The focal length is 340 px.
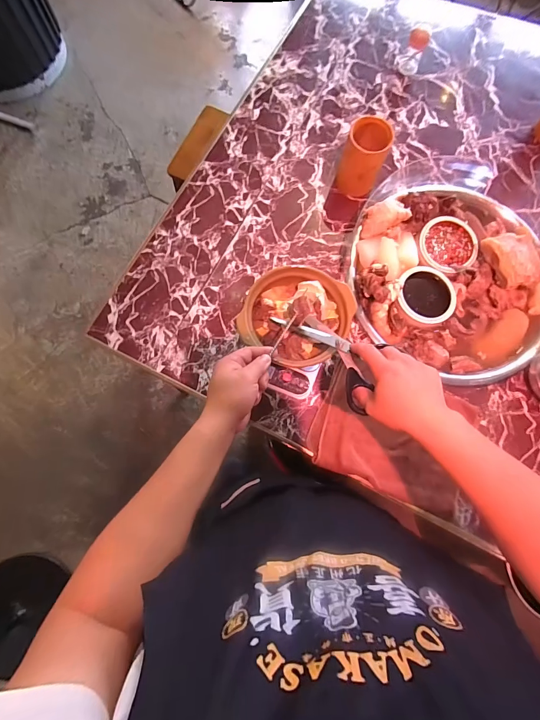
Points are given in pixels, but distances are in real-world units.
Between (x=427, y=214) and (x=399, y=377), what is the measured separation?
18.94 inches

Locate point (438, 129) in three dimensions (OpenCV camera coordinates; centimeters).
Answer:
(39.4, -53.7, 78.9)

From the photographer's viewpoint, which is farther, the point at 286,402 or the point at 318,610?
the point at 286,402

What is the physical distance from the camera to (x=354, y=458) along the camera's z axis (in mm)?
617

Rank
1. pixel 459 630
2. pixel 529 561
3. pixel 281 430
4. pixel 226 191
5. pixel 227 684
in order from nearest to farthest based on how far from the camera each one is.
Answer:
pixel 227 684 < pixel 459 630 < pixel 529 561 < pixel 281 430 < pixel 226 191

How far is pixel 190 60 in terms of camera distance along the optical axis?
1904 millimetres

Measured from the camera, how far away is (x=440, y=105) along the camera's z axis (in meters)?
0.810

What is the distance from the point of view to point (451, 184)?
2.526ft

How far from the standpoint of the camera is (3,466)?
138.7cm

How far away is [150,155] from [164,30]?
0.766 meters

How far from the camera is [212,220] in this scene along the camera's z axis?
2.378ft

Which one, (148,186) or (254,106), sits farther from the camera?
(148,186)

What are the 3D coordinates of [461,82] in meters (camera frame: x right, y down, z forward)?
(0.471, -0.684, 0.833)

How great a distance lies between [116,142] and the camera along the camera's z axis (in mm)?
1753

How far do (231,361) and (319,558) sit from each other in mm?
254

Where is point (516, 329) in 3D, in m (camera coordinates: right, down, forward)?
(0.508, -0.063, 0.699)

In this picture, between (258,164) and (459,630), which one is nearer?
(459,630)

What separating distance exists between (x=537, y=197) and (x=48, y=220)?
192.8cm

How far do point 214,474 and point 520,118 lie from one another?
1.091 m

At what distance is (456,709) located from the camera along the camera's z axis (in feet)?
0.588

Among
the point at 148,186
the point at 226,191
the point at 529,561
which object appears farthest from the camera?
the point at 148,186

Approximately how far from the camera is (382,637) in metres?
0.216

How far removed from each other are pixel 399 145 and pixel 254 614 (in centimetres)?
92.6
